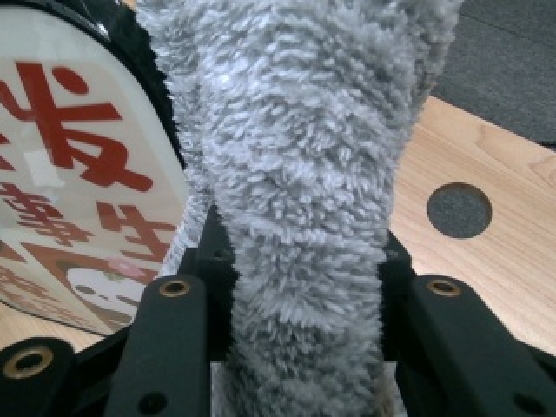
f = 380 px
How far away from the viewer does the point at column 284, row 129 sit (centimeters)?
7.1cm.
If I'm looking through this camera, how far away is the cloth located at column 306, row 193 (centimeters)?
7.2cm.
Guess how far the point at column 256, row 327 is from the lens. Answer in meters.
0.076m.
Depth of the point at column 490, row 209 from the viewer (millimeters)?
319mm.
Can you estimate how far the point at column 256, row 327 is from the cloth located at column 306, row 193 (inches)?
1.1in.
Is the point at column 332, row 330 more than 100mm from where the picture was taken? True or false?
False.
